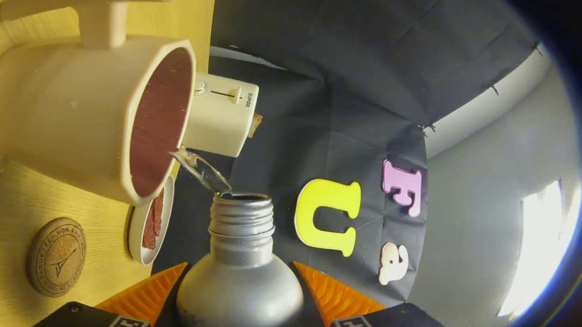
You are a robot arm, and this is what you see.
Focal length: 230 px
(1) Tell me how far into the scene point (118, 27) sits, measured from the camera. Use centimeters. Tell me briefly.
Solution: Depth: 4cm.
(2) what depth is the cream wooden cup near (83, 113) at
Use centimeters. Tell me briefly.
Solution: It's roughly 4cm from the lens.
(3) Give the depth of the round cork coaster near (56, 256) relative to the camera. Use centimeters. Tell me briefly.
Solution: Depth: 10cm.
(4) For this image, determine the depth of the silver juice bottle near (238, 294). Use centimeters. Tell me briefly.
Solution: Close to 8cm.
